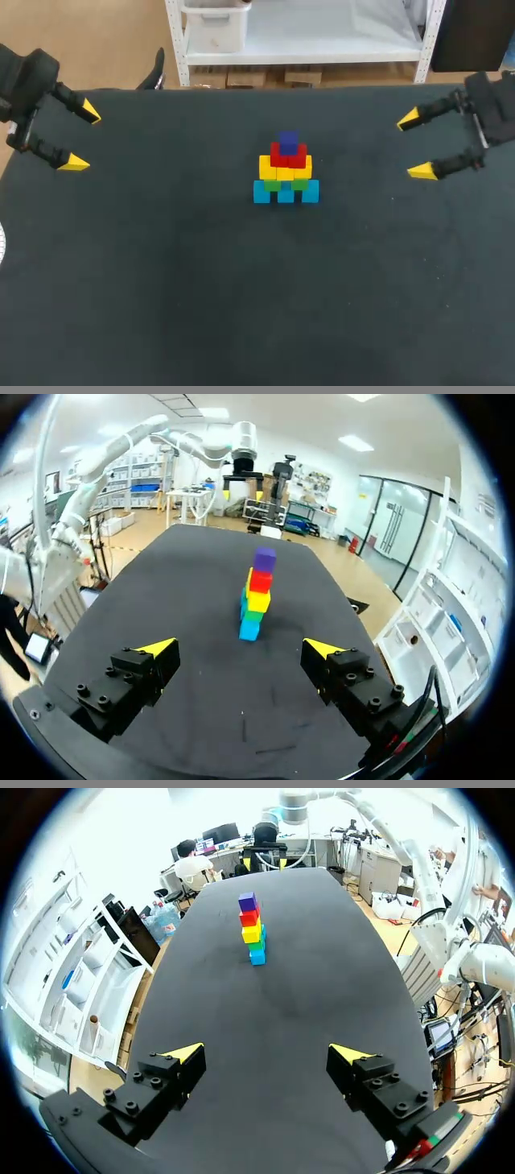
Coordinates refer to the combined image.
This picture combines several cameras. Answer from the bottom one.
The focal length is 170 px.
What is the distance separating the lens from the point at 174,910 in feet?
6.258

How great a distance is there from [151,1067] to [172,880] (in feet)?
11.303

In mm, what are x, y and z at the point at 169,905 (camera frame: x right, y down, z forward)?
(-1309, -1086, 1865)

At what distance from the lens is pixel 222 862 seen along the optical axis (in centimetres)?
223.4

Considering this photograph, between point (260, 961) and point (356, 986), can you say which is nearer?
point (356, 986)

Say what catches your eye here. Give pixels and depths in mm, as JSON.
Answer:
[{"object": "single column", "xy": [254, 929], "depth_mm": 340}]

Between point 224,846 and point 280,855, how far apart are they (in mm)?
2491

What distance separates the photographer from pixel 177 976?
0.429 m

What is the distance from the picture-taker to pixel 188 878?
1.673 m

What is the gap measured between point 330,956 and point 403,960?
0.816 metres

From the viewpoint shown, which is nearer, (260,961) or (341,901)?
(260,961)

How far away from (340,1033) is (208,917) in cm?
57.6

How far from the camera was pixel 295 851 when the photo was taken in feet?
7.097

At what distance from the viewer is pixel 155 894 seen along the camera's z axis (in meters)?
1.806

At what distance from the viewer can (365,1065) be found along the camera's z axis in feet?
0.230

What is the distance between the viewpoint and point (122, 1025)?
1.099m

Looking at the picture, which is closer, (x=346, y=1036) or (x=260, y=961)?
(x=346, y=1036)

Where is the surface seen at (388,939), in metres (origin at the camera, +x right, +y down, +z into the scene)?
(1.265, -0.470, 1.362)
